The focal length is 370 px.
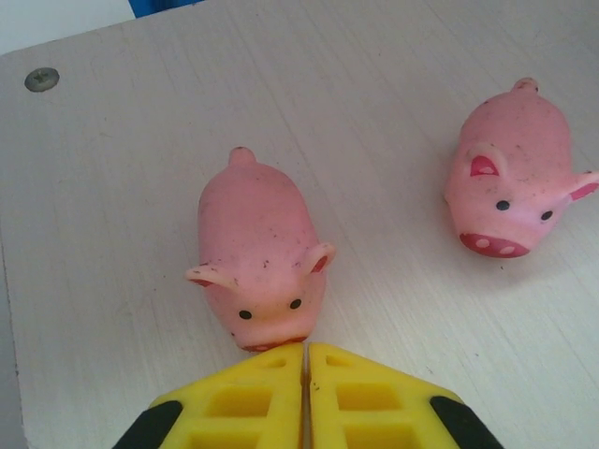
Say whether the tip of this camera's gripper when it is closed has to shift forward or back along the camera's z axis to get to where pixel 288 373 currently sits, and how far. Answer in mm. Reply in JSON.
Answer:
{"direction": "back", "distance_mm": 20}

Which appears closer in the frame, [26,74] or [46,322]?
[46,322]

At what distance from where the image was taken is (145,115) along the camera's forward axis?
0.127 meters

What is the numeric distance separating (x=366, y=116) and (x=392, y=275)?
0.057 meters

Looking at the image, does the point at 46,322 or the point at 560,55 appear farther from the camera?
the point at 560,55

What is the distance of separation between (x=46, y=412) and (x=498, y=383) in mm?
114

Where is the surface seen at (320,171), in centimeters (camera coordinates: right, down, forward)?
(0.7, -1.7, 11.9)

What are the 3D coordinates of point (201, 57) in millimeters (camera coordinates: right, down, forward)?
(-37, -63, 138)

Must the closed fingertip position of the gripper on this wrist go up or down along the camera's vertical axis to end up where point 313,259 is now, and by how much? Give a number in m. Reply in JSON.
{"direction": "up", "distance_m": 0.027}

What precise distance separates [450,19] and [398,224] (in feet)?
0.317

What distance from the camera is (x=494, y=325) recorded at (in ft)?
0.327

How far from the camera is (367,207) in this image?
0.373 ft

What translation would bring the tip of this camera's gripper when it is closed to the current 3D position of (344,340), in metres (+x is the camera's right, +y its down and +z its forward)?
(0.010, -0.004, 0.004)

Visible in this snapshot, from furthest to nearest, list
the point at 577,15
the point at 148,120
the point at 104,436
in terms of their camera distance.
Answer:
the point at 577,15 → the point at 148,120 → the point at 104,436

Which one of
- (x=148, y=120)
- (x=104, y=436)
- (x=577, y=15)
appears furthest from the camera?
(x=577, y=15)

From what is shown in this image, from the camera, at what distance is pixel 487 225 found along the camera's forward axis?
0.313 ft

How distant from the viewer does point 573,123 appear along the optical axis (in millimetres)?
128

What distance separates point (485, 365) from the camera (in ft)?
0.314

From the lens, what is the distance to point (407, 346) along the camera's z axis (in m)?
0.097

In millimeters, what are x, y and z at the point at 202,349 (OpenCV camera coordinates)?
(-26, 33, 96)

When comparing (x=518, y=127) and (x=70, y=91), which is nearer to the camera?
(x=518, y=127)

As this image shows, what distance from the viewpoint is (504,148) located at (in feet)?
0.309

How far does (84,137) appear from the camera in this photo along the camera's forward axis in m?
0.123

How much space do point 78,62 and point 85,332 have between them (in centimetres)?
10.1

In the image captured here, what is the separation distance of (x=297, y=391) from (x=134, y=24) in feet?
0.492

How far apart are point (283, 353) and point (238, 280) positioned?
0.020 meters

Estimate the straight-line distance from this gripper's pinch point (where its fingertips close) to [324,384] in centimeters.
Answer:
2.6
